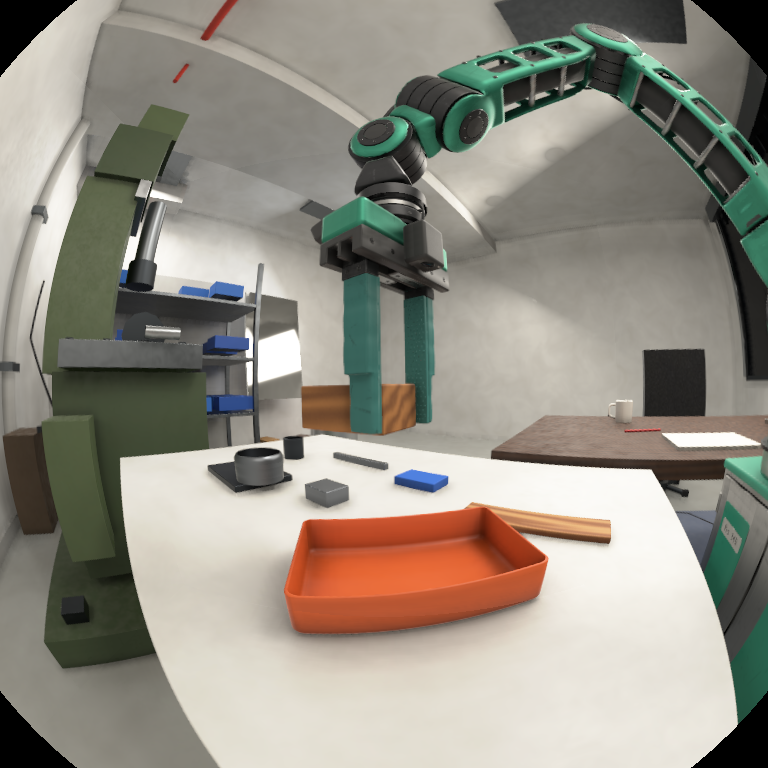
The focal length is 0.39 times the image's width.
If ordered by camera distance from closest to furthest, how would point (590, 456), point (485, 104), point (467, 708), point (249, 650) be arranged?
point (467, 708), point (249, 650), point (485, 104), point (590, 456)

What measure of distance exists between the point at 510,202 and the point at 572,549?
13.695 ft

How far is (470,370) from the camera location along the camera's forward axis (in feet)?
15.604

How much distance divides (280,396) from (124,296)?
234.0 cm

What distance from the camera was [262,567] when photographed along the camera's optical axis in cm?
25.9

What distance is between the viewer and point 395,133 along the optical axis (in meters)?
0.212

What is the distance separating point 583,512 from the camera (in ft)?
1.142

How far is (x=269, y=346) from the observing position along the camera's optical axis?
147.04 inches

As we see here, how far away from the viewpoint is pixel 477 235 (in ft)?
12.607

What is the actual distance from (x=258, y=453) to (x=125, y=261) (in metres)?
3.770

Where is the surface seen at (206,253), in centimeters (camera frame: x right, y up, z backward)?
(-241.7, 177.7, -326.4)

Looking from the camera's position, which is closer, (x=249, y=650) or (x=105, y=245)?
(x=249, y=650)

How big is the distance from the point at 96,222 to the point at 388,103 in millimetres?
2364

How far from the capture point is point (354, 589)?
0.233 metres

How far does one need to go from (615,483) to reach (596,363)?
3.983 meters

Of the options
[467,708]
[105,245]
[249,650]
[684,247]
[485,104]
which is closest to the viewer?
[467,708]

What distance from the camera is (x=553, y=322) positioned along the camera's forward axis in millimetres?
3847

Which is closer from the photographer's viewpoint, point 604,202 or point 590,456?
point 590,456

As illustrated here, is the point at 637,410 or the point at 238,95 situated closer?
the point at 238,95

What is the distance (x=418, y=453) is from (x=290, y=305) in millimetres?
3816

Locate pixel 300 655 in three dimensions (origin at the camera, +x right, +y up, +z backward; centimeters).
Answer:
(-6.1, -19.7, -14.5)

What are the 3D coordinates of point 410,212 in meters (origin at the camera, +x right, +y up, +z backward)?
(0.023, 0.146, -0.224)

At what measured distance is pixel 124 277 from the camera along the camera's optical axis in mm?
1788
